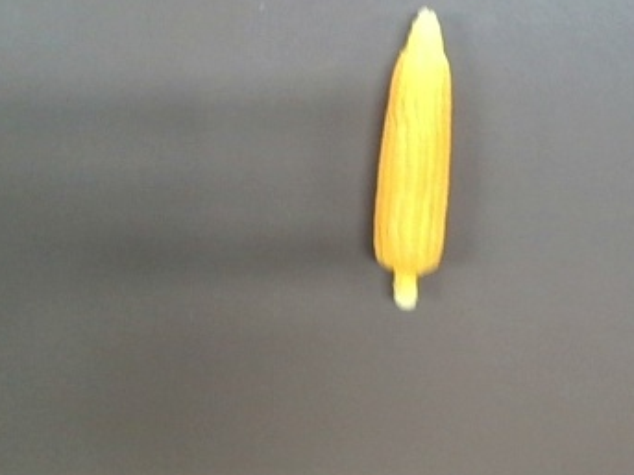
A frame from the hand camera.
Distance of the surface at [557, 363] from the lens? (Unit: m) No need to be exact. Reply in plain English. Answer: 0.54 m from the camera.
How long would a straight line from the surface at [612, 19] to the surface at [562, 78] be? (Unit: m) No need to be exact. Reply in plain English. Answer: My estimate is 0.05 m.
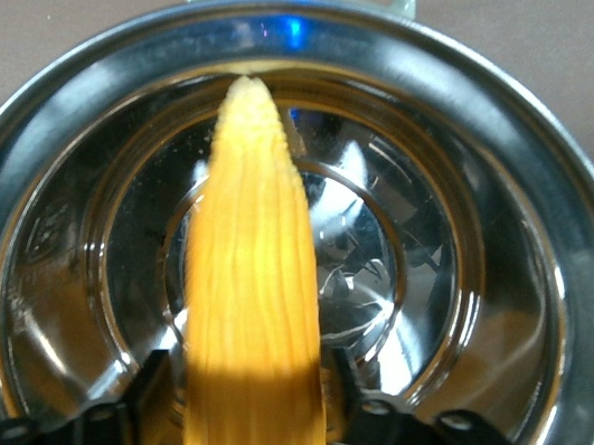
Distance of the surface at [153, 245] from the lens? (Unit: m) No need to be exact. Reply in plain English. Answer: 0.22 m from the camera.
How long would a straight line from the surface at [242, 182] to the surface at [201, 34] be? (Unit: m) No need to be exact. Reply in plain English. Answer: My estimate is 0.05 m.
